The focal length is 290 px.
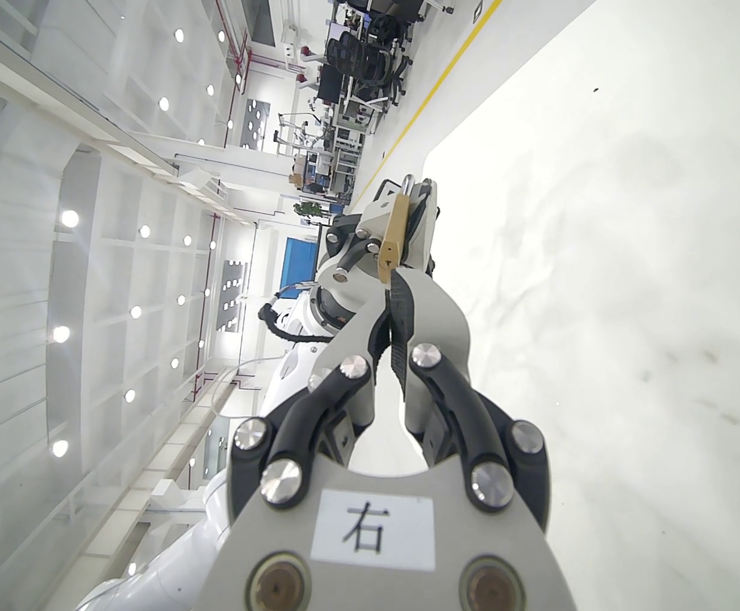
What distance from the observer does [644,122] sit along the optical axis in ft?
0.573

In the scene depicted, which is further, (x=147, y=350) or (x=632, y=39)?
(x=147, y=350)

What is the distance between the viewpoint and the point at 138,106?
3.676 m

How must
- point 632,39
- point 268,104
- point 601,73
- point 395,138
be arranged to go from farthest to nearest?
point 268,104, point 395,138, point 601,73, point 632,39

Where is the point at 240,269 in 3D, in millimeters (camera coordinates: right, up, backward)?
(-2769, 807, -6238)

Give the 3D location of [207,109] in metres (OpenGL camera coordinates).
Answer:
(-3.134, 3.797, -5.148)

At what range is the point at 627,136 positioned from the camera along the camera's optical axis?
0.613ft

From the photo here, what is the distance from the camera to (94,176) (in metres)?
3.217

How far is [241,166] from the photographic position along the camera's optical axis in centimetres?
466.6

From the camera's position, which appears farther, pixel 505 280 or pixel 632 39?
pixel 505 280

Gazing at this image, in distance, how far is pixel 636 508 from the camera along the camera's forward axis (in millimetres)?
178

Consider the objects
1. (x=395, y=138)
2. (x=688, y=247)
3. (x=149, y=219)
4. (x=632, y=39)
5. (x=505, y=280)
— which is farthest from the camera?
(x=149, y=219)

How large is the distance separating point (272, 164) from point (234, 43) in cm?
324.9

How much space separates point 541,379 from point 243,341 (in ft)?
22.223

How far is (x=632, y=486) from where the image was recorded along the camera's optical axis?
18.1 centimetres

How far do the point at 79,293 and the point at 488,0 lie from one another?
16.600ft

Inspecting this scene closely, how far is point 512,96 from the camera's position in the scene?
31.6 centimetres

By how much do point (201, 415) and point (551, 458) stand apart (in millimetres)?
6904

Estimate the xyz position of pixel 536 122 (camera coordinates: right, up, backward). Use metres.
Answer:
(0.181, 0.197, -0.279)

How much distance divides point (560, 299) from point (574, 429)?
0.110 meters

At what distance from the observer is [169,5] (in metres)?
3.608

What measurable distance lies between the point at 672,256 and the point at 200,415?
7.050 m

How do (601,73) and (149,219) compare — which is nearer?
(601,73)
